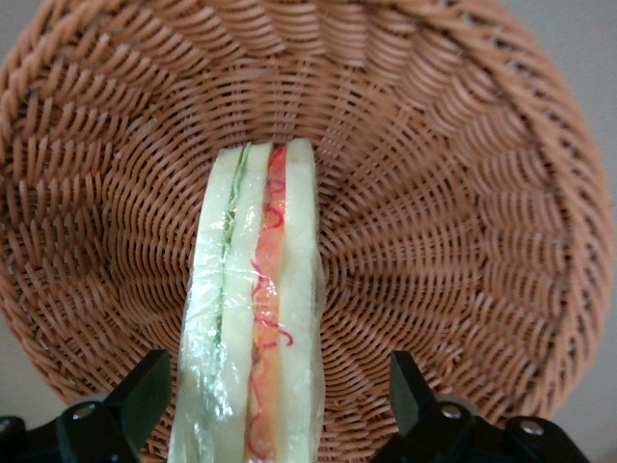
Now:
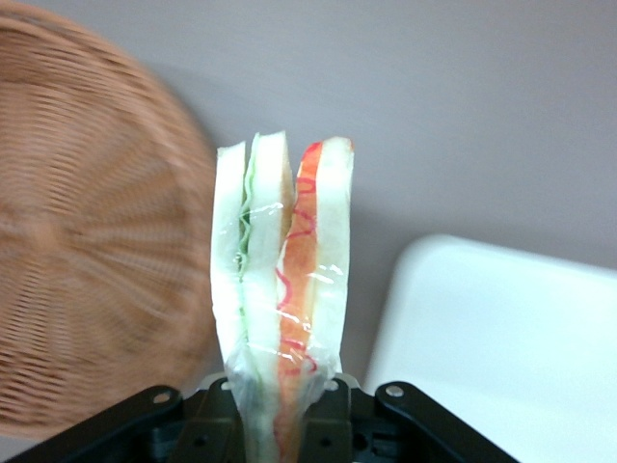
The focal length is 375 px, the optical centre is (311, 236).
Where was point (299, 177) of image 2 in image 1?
moved
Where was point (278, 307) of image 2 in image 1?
moved
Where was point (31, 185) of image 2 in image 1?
hidden
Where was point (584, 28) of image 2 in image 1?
out of view
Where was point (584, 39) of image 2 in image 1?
out of view
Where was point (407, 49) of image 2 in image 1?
out of view
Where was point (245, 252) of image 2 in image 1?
moved
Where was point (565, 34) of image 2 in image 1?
out of view
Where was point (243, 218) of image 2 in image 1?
moved
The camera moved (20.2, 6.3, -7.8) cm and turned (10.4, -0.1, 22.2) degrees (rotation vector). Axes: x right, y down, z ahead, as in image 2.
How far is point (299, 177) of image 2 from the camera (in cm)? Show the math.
In image 1: it moved, so can't triangulate
Estimated depth ≈ 12.9 cm
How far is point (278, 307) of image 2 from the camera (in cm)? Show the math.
In image 1: it moved, so can't triangulate
Estimated depth ≈ 12.0 cm
